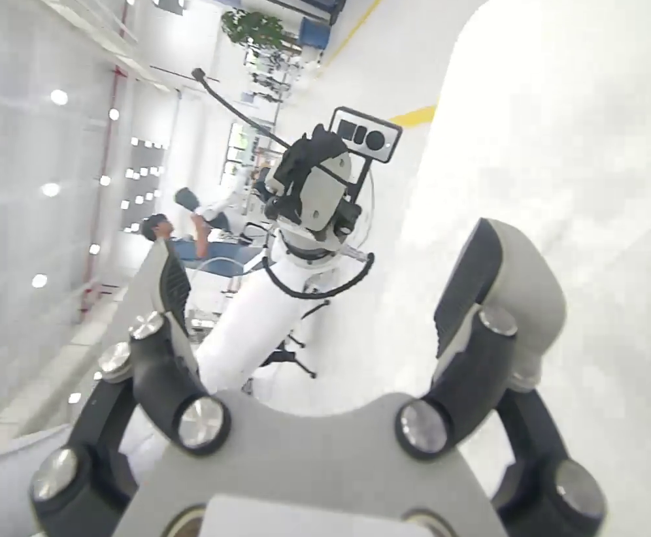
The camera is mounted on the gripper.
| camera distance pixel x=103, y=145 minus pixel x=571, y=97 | 5.15 m |
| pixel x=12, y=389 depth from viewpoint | 4.92 m |
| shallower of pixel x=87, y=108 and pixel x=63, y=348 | Pixel x=87, y=108 |
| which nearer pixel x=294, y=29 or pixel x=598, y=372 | Pixel x=598, y=372 |
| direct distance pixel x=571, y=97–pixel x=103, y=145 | 7.42 m |
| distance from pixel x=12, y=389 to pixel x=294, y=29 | 7.74 m |
